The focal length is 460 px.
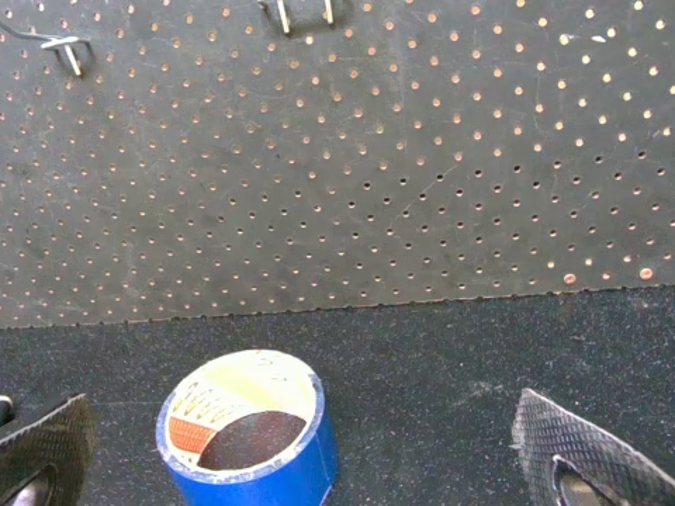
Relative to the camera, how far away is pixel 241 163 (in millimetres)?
335

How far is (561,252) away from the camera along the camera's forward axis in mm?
346

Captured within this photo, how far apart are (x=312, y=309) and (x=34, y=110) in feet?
0.871

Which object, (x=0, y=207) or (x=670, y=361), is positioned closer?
(x=670, y=361)

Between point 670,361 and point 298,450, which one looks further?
point 670,361

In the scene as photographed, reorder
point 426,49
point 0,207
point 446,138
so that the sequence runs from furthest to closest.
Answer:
point 0,207 → point 446,138 → point 426,49

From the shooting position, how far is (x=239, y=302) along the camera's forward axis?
39.0 cm

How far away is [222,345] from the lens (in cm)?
36.3

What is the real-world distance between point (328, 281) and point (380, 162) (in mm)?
105

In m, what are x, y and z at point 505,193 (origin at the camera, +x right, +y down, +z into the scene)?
(0.116, -0.042, 0.330)

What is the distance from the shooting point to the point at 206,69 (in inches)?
12.09

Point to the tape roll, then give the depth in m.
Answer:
[248, 430], 0.284 m

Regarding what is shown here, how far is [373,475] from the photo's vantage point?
250mm

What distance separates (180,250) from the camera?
372 mm

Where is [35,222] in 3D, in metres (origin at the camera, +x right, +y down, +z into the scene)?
(-0.258, -0.026, 0.374)

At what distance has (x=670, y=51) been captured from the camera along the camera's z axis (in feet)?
0.930

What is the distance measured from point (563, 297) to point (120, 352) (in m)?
0.356

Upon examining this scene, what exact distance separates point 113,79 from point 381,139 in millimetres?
194
